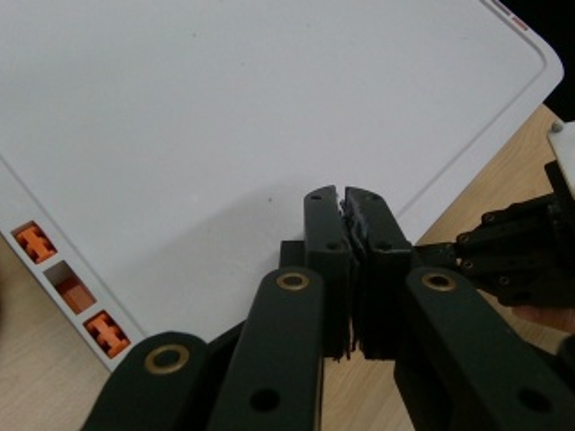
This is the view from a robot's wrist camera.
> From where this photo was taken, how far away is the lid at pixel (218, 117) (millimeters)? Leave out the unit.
126
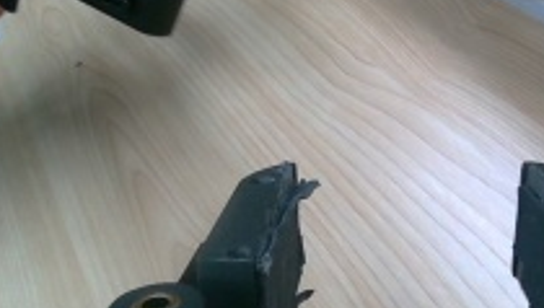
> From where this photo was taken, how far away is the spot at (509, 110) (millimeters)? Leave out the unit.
230
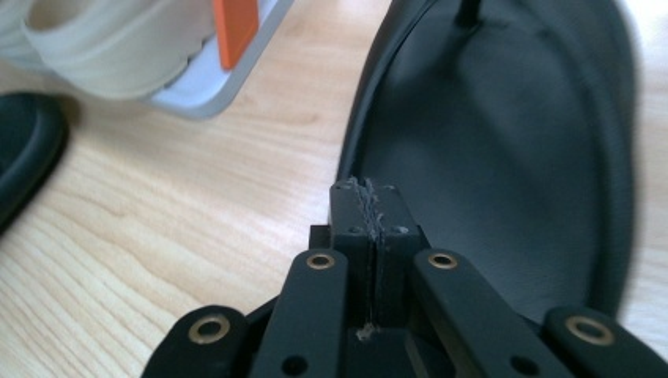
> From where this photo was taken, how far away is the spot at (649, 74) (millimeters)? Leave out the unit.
153
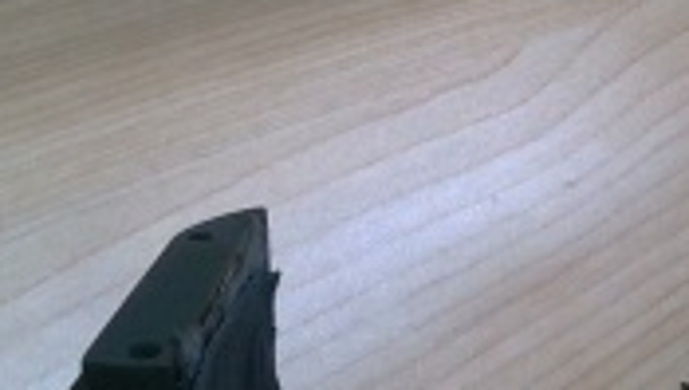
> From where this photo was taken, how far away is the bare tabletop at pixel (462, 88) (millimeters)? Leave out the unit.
195
